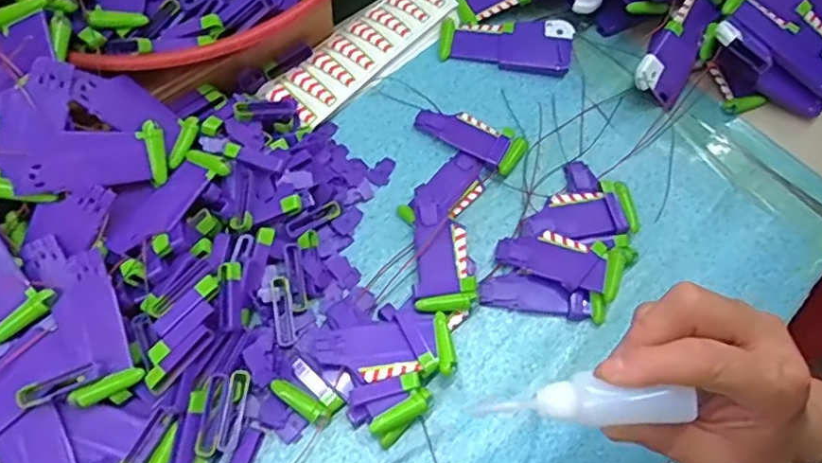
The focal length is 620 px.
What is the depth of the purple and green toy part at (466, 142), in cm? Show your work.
Endpoints: (422, 110), (519, 162)
True size: about 9.2 cm
Size in the image = sqrt((519 - 422)^2 + (162 - 110)^2) = 110 px
Depth = focal length * true size / size in the image = 620 * 9.2 / 110 = 51.9 cm
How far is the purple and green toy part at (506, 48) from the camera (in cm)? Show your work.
Endpoints: (440, 32), (572, 50)
True size: about 12.1 cm
Size in the image = sqrt((572 - 440)^2 + (50 - 32)^2) = 133 px
Depth = focal length * true size / size in the image = 620 * 12.1 / 133 = 56.4 cm
